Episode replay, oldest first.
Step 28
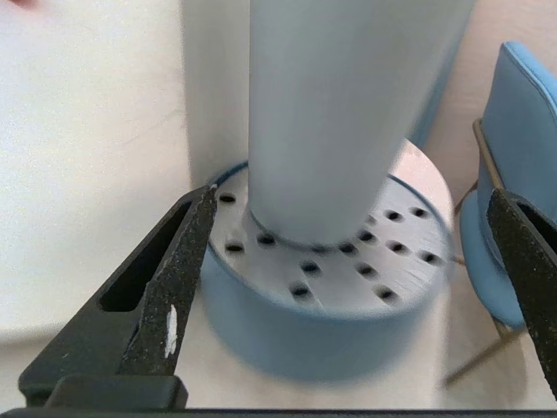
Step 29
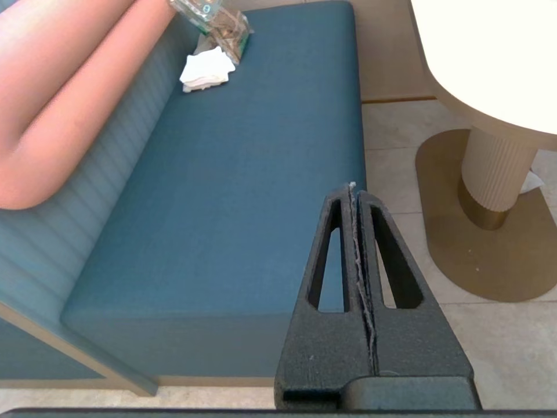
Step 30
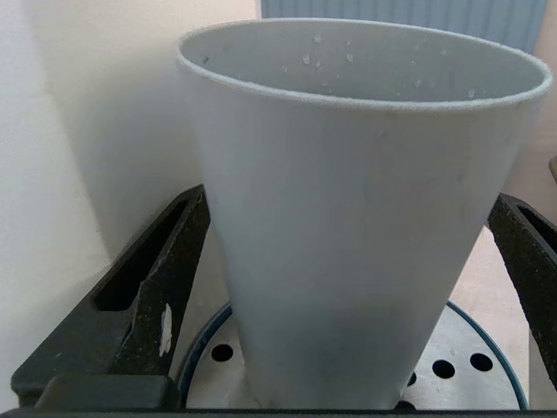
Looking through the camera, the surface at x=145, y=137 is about 4.2 in away.
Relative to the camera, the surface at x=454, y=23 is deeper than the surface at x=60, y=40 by 30.8 in.
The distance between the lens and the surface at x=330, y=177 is 2.3 in.
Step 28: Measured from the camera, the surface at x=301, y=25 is 4.3 in away.
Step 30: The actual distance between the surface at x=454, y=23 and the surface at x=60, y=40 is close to 39.2 in.
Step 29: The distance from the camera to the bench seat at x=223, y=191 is 30.4 in.
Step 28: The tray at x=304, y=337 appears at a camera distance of 5.9 in.
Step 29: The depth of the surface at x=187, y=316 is 24.4 in.
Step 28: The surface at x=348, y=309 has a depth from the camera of 5.6 in.
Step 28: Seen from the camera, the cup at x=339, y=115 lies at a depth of 4.9 in.
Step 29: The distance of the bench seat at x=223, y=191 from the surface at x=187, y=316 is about 10.2 in.
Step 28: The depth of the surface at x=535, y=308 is 3.4 in.
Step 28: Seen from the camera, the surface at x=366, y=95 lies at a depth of 4.7 in.
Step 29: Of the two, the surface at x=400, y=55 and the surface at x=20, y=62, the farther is the surface at x=400, y=55.
